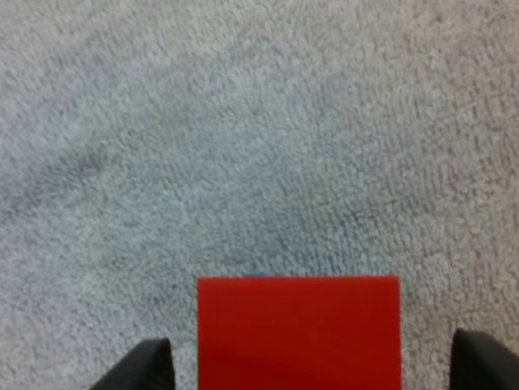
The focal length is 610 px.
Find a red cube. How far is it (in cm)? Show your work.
Pixel: (298, 376)
Edges: (199, 380), (401, 378)
Apparent span = √((401 - 199)² + (380 - 378)²) = 202 px
Real span ≈ 3.8 cm
Distance from the camera = focal length × real span / apparent span = 610 × 3.8 / 202 = 11.5 cm
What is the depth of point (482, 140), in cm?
19.6
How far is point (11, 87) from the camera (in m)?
0.208
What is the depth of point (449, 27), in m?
0.199
